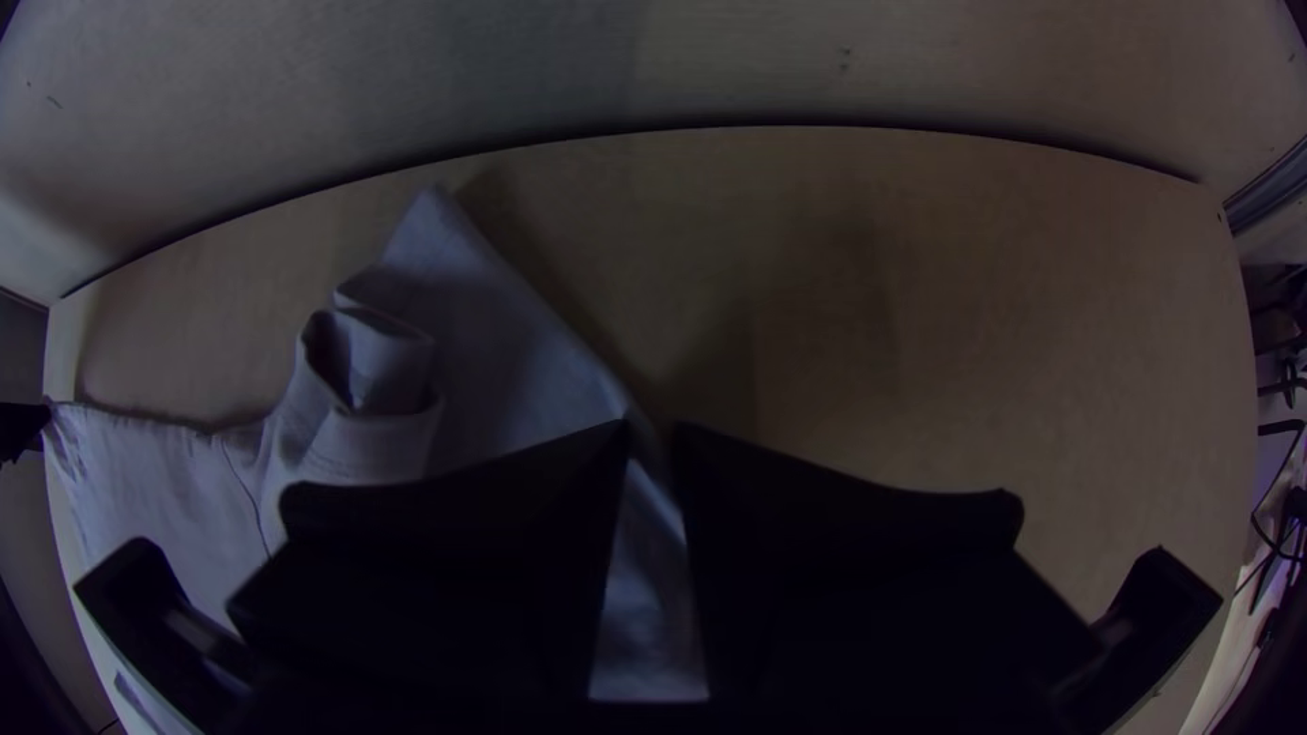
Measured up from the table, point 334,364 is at 26 millimetres.
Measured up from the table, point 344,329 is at 28 millimetres.
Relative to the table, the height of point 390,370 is 26 millimetres.
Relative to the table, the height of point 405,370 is 23 millimetres.
